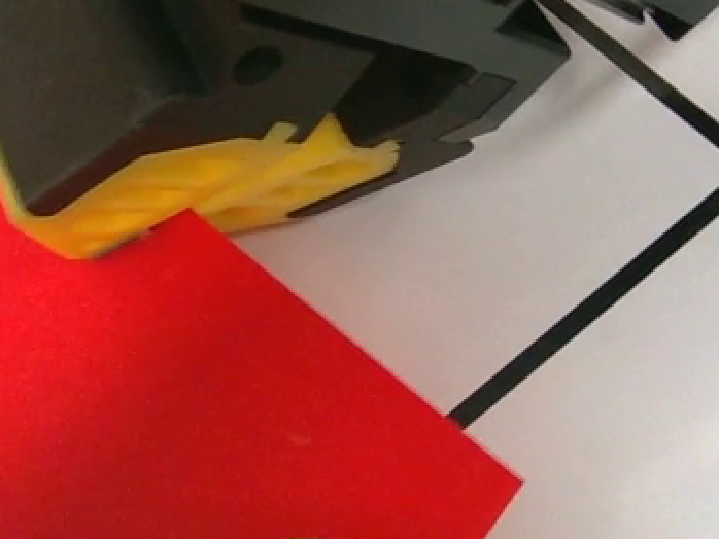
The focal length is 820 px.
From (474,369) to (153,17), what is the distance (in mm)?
86

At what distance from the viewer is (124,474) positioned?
5.31 inches

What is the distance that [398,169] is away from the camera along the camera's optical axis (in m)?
0.13

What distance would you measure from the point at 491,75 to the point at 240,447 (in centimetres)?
6.9

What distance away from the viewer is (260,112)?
95mm

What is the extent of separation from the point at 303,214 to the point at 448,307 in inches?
1.32

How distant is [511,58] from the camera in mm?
103

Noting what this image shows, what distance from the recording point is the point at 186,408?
13.4cm

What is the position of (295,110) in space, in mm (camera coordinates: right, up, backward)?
(-8, 19, -98)

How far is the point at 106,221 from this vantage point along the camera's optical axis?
0.12 meters

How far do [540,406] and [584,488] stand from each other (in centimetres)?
1.5

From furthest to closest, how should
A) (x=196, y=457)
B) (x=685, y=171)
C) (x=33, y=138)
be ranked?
(x=685, y=171) → (x=196, y=457) → (x=33, y=138)

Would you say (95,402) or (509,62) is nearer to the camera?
(509,62)

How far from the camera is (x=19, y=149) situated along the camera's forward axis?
0.10 metres

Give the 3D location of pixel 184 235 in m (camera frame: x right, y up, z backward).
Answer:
(-0.031, 0.006, -0.140)

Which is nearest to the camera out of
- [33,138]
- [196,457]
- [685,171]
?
[33,138]

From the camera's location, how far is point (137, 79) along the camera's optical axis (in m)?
0.09

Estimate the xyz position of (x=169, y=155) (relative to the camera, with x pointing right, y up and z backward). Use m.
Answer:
(-0.023, 0.014, -0.100)

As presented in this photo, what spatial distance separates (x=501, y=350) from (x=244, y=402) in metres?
0.05

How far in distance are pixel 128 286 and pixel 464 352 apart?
61 millimetres

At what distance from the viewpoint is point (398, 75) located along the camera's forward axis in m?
0.11

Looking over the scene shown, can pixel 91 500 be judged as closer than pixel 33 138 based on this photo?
No
